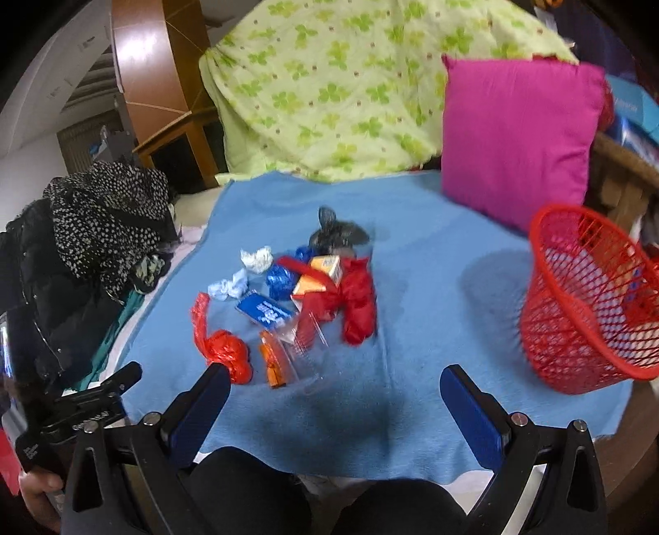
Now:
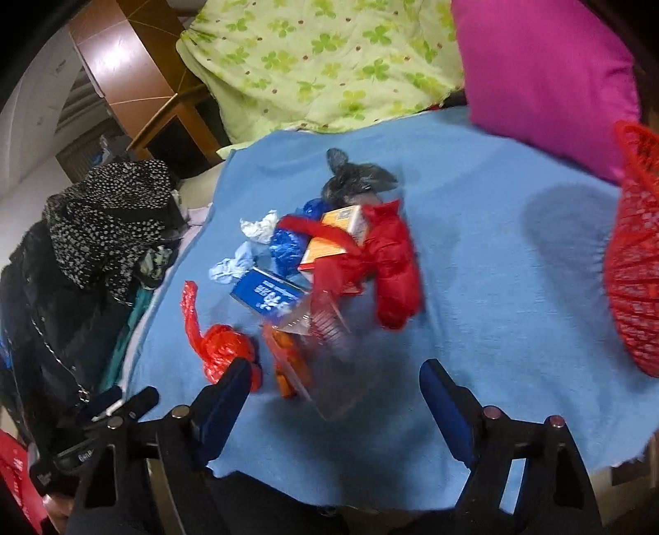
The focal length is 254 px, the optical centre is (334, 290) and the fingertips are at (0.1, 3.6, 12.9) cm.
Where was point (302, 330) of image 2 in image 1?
[290, 339]
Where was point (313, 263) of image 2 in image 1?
[303, 294]
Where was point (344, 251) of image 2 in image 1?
[325, 288]
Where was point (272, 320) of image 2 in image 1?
[269, 330]
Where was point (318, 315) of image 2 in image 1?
[302, 330]
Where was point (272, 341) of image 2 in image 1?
[267, 345]
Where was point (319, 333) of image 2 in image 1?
[301, 343]
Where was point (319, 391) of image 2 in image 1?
[298, 384]
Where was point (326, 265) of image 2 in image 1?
[313, 297]
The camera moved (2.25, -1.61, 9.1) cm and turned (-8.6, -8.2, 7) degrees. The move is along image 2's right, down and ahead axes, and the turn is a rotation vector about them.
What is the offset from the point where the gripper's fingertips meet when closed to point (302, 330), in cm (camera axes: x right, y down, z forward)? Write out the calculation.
In image 1: (290, 339)
Lens distortion: small
With the camera's turn undone = (290, 339) rotated by (8.6, 8.2, -7) degrees = (331, 303)
Shift in x = 331 - 302 = 29 px
Pixels from centre = 331 - 334 = -3 px
Depth = (focal length * move right - pixels from centre * move ahead) / shift = (254 * 2.25 - (-3) * 9.1) / 29 = (571.5 - (-27.3)) / 29 = 598.8 / 29 = 20.6 cm
Right of the camera = (x - centre x) * depth / focal length = (302 - 334) * 20.6 / 254 = -2.6 cm
Down from the camera = (y - centre y) * depth / focal length = (330 - 290) * 20.6 / 254 = 3.2 cm
Offset = (right, down, depth) - fingertips = (-2.6, 3.2, 20.6) - (0.1, 3.6, 12.9) = (-2.7, -0.4, 7.7) cm
Between the fingers? no
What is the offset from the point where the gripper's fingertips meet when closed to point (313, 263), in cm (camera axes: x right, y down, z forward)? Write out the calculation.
In image 1: (303, 294)
Lens distortion: small
With the camera's turn undone = (303, 294) rotated by (8.6, 8.2, -7) degrees = (338, 257)
Shift in x = 338 - 313 = 25 px
Pixels from centre = 338 - 334 = 4 px
Depth = (focal length * move right - pixels from centre * move ahead) / shift = (254 * 2.25 - 4 * 9.1) / 25 = (571.5 - 36.4) / 25 = 535.1 / 25 = 21.4 cm
Right of the camera = (x - centre x) * depth / focal length = (313 - 334) * 21.4 / 254 = -1.8 cm
Down from the camera = (y - centre y) * depth / focal length = (263 - 290) * 21.4 / 254 = -2.3 cm
Offset = (right, down, depth) - fingertips = (-1.8, -2.3, 21.4) - (0.1, 3.6, 12.9) = (-1.9, -5.9, 8.5) cm
Between the fingers? no
